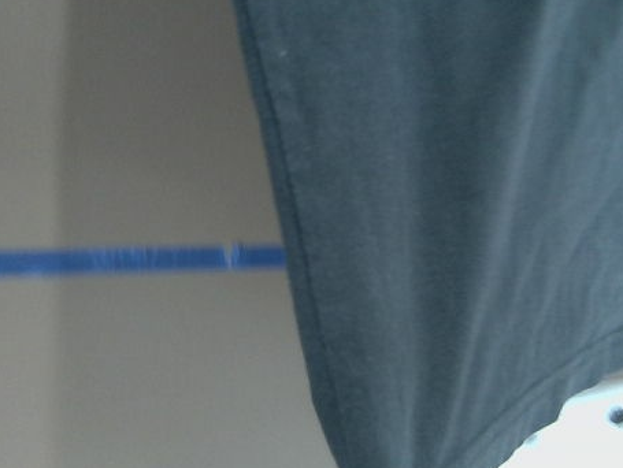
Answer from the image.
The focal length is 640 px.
Estimate how far from the lens the point at (134, 371) is. Report lengths in m. Leave out the unit.
0.256
I'd like the distance from the camera to the point at (238, 259). Report lengths in m. Leave out the unit.
0.257
Find the distance between the point at (238, 259) and the point at (115, 247). Report lengths in m. Leave out the unit.
0.047
Depth of the point at (73, 247) from the viewer (m)? Leave out the unit.
0.240
In three-dimensional space, how far apart are the point at (134, 371) and the point at (73, 247) (m)? Leave out the unit.
0.055
From where this photo was taken, how far away is the point at (174, 121) (m)? Leave out the unit.
0.241
